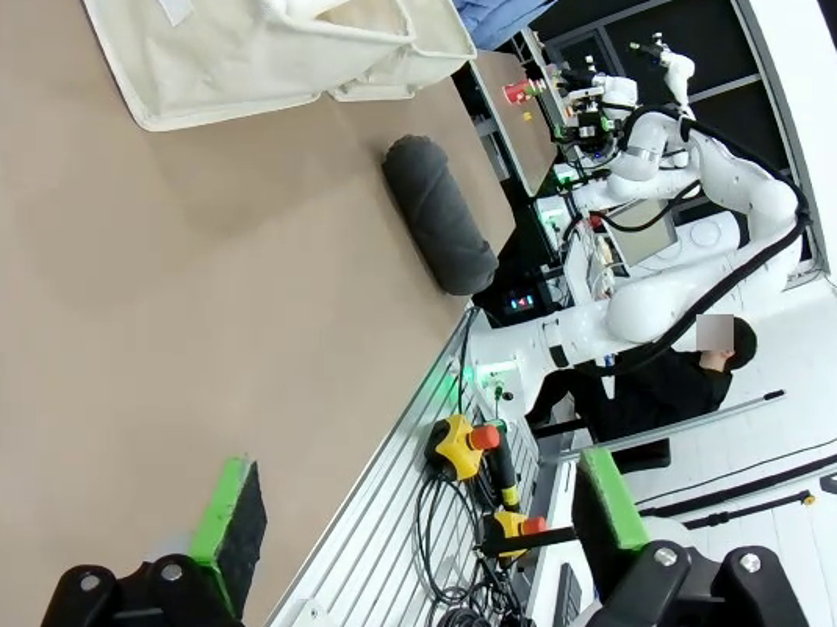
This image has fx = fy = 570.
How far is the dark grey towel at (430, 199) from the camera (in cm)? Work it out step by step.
Actual size ~ 21.0 cm
Endpoints: (401, 140), (476, 292)
Apparent size = sqrt((476 - 401)**2 + (292 - 140)**2) = 169 px
Distance from the camera = focal length * actual size / apparent size = 570 * 21.0 / 169 = 70.8 cm
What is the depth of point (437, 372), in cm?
98.4
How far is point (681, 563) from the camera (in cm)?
9.9
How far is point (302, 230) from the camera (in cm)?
50.5
